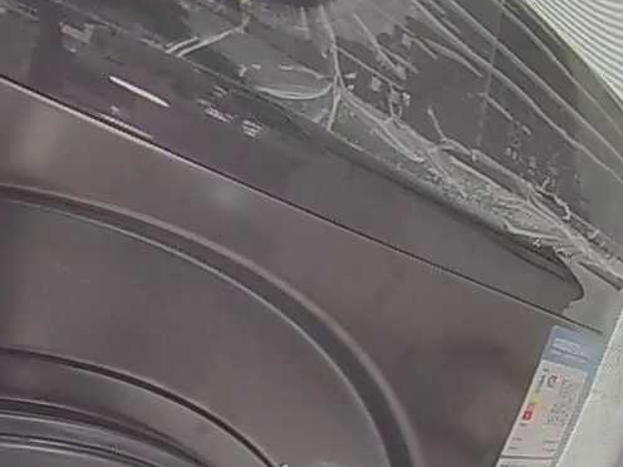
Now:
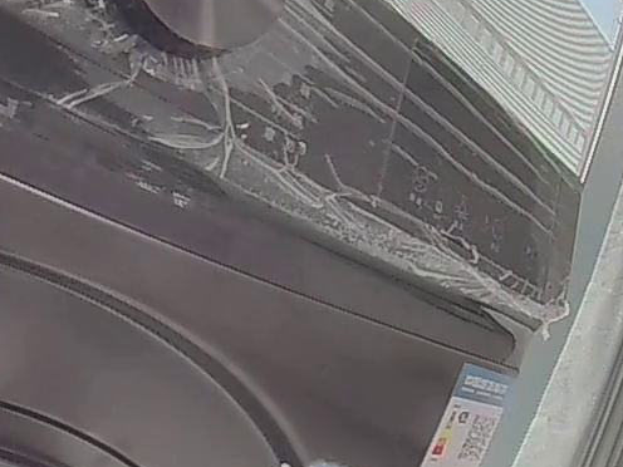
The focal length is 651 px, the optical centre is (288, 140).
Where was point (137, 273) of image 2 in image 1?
[245, 229]
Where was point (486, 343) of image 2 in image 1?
[575, 304]
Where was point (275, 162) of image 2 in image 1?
[381, 113]
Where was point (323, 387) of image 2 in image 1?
[421, 349]
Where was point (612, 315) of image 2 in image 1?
out of view
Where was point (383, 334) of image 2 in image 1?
[478, 294]
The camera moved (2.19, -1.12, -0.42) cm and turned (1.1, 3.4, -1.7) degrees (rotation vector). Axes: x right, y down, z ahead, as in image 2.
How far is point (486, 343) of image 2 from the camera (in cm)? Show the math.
Same point in image 1: (575, 304)
Lens distortion: too large to triangulate
Depth ~ 32.5 cm
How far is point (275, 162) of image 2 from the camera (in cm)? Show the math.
Same point in image 1: (381, 113)
Lens distortion: small
Without the rotation = (381, 113) rotated by (-1.1, -3.4, 1.7) degrees = (342, 128)
Shift in x = 342 - 275 = 67 px
Pixels from centre = 342 - 288 = 54 px
Depth = (focal length * move right - pixels from centre * move ahead) / shift = (651 * 2.19 - 54 * (-0.42)) / 67 = (1425.69 - (-22.68)) / 67 = 1448.37 / 67 = 21.6 cm
